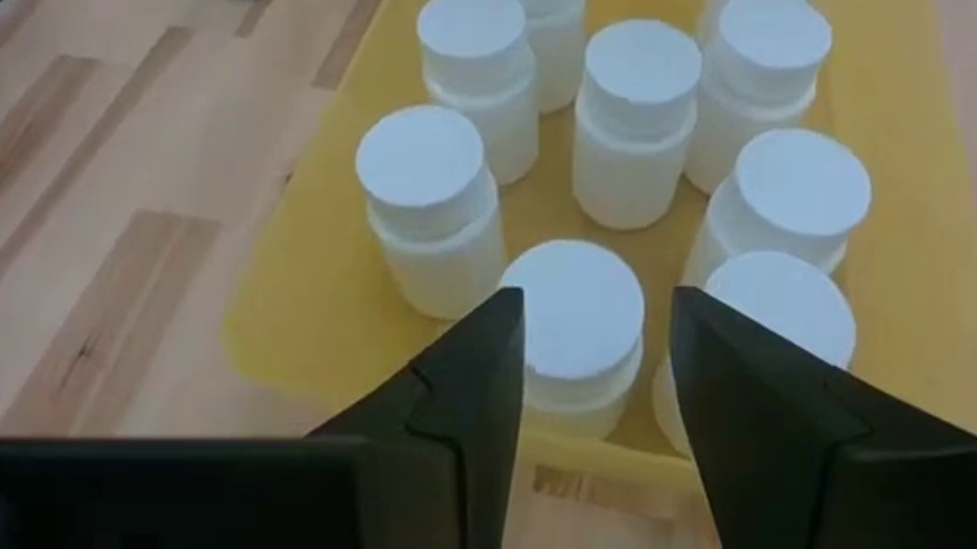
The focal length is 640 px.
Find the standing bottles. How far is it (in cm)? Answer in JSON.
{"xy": [637, 121], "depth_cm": 19.1}
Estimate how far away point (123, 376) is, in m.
0.215
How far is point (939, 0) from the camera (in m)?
0.312
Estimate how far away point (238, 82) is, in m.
0.290
